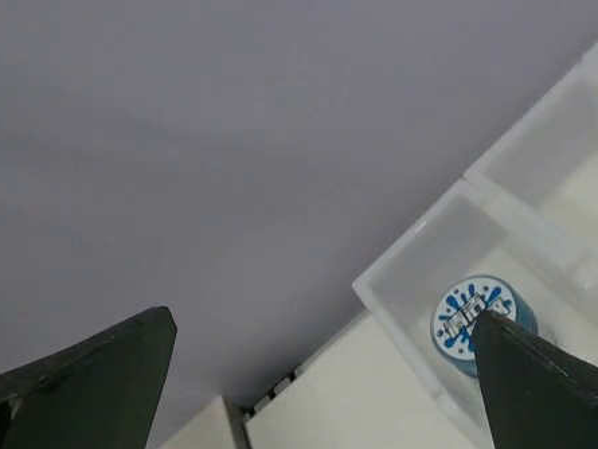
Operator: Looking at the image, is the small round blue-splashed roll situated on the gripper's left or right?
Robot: right
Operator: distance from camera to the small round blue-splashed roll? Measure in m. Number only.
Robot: 0.346
